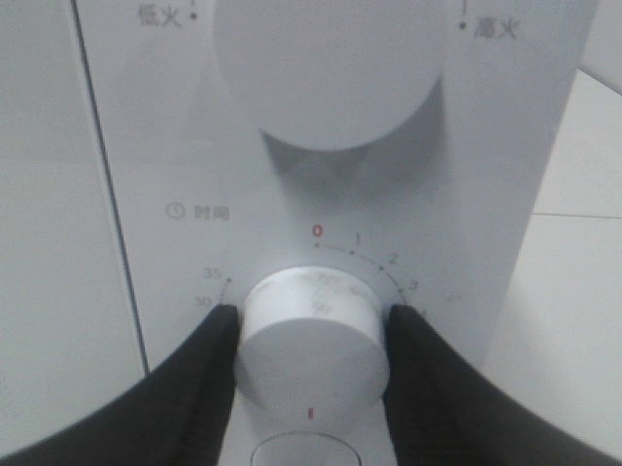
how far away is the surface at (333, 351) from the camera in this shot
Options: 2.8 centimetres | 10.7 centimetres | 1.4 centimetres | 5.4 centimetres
10.7 centimetres
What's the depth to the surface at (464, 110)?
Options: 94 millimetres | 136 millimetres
94 millimetres
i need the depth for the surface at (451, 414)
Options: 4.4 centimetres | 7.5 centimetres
7.5 centimetres
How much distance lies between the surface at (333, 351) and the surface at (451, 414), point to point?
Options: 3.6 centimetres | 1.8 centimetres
3.6 centimetres
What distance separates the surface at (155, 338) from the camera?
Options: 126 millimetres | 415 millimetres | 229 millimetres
126 millimetres
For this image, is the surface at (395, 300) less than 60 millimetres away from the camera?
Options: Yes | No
No
